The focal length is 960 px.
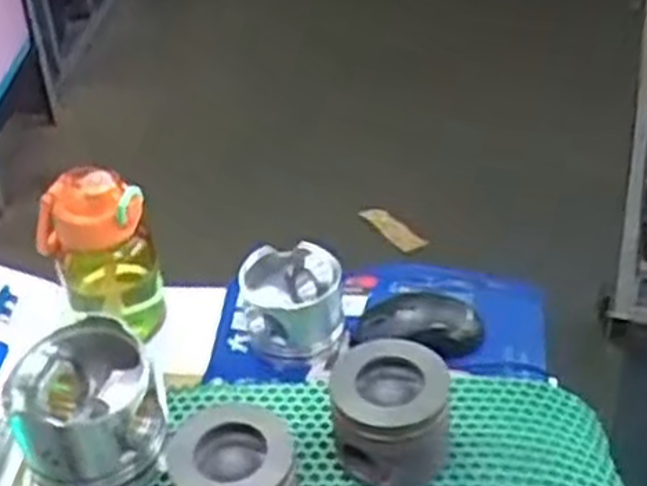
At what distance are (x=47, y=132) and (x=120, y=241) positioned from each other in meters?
1.865

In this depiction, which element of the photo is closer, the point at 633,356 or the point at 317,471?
the point at 317,471

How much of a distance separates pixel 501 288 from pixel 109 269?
0.387m

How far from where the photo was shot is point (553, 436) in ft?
2.607

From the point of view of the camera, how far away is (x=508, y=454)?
76.5 centimetres

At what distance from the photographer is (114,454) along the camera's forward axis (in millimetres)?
716

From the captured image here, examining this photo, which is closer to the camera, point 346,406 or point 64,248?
point 346,406

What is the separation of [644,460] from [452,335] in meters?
0.351

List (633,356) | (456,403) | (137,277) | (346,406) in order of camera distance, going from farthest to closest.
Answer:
(633,356) → (137,277) → (456,403) → (346,406)

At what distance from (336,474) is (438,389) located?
11.3cm

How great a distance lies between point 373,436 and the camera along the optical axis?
703mm

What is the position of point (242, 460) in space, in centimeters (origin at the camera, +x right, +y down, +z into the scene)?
(-5.8, 15.5, 68.6)

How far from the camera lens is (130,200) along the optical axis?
2.719ft

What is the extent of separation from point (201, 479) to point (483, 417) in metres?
0.256

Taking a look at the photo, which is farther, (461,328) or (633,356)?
(633,356)

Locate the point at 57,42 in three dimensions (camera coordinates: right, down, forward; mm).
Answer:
(-723, -544, 2594)

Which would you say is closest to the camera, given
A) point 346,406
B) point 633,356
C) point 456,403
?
point 346,406

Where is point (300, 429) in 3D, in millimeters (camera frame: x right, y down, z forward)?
(-19, 153, 789)

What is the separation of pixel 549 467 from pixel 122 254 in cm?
40.5

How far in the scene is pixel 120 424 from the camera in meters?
0.722

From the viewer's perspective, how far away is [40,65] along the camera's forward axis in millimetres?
2454

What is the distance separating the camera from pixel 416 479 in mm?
727

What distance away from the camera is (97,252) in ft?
2.828
